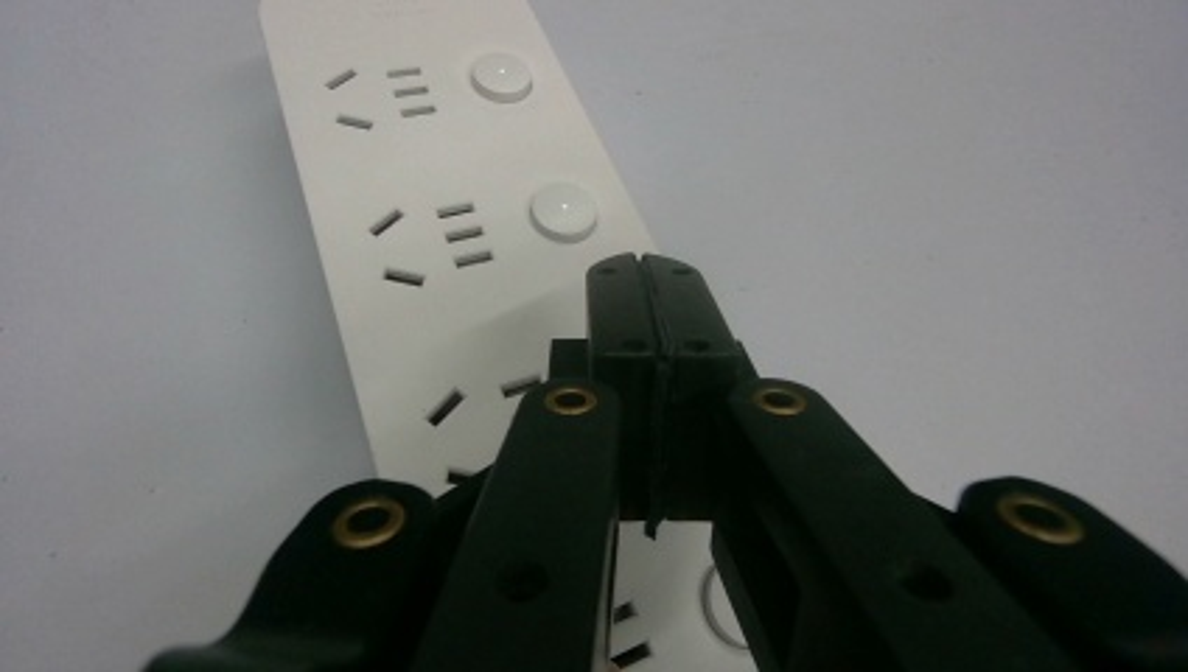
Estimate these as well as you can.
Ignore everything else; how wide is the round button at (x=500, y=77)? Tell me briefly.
Just about 0.014 metres.
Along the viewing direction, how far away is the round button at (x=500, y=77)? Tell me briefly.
About 0.145 metres.
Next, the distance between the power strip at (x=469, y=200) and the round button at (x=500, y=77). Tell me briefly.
Roughly 0.037 metres.
